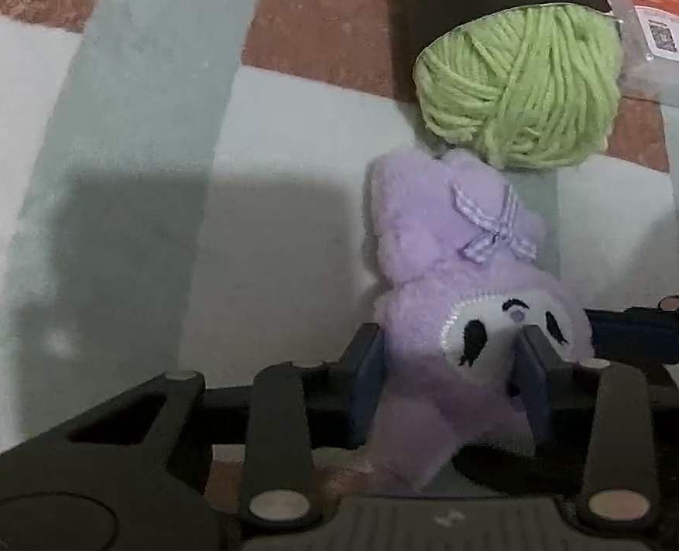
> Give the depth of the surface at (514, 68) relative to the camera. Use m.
Around 0.160m
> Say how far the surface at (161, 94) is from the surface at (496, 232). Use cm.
Around 12.4cm
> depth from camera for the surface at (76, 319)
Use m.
Around 0.168m
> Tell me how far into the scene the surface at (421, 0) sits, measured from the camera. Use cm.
Around 17.8cm
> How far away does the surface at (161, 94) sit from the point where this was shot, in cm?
Around 19.0cm
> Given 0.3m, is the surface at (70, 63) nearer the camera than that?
Yes
